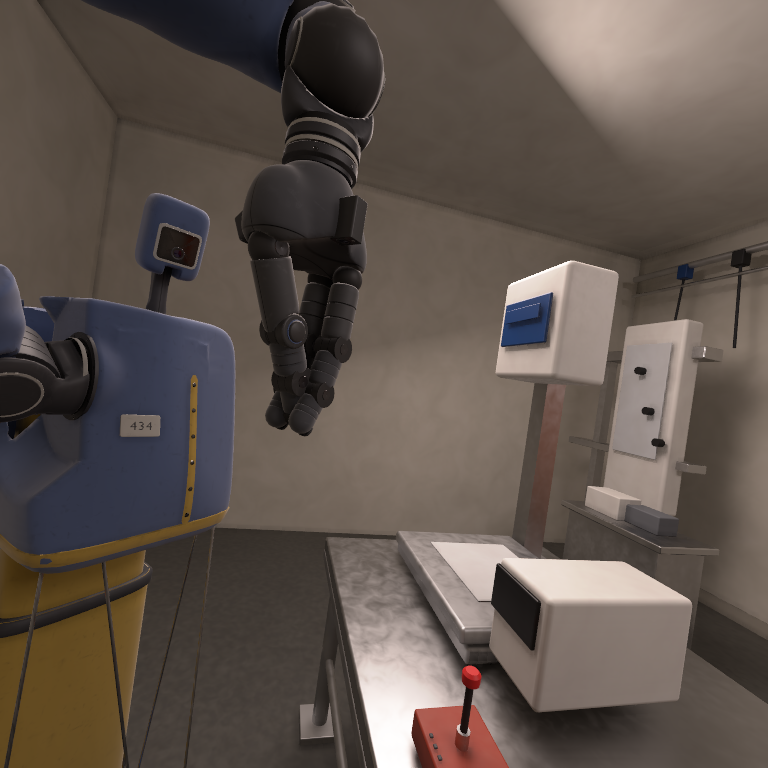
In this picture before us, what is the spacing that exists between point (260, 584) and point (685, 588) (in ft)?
9.591

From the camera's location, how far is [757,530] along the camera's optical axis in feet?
10.642

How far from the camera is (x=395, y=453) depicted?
407.7cm

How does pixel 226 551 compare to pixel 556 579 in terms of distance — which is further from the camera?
pixel 226 551

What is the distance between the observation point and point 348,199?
0.277 m

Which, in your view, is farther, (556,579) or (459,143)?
(459,143)

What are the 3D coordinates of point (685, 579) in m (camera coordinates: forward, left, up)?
(2.492, -1.980, -1.284)

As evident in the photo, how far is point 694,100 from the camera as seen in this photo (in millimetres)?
2326

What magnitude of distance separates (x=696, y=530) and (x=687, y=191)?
314.1cm

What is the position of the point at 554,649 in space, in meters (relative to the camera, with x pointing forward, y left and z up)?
(0.884, -0.397, -0.618)

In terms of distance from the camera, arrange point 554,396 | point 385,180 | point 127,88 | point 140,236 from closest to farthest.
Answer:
point 140,236, point 554,396, point 127,88, point 385,180

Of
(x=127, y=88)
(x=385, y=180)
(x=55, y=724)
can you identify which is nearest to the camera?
(x=55, y=724)

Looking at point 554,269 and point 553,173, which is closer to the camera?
point 554,269

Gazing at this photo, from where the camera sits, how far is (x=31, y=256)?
2550 mm

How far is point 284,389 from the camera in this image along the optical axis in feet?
0.997

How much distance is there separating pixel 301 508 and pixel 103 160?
358.4 centimetres

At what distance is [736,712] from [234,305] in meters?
3.908

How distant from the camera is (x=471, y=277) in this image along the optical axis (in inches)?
165.91

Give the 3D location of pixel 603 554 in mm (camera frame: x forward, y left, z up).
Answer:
(2820, -1631, -1267)

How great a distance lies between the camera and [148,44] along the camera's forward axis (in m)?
2.500

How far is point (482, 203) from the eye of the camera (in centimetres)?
392.7

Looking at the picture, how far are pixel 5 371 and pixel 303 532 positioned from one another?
3641mm

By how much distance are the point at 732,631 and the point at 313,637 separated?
3431mm
